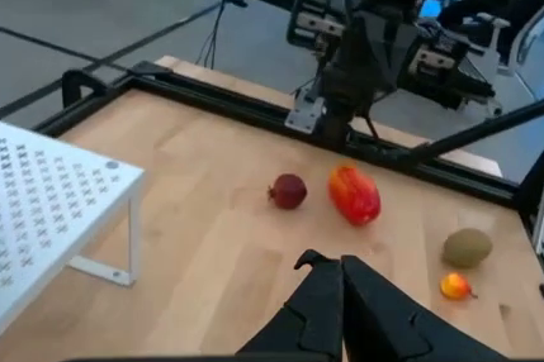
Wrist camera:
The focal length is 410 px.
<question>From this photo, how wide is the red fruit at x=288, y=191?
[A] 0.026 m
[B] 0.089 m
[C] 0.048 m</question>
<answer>[C]</answer>
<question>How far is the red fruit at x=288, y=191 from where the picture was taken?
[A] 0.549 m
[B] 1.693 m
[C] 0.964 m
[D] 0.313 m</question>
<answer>[A]</answer>
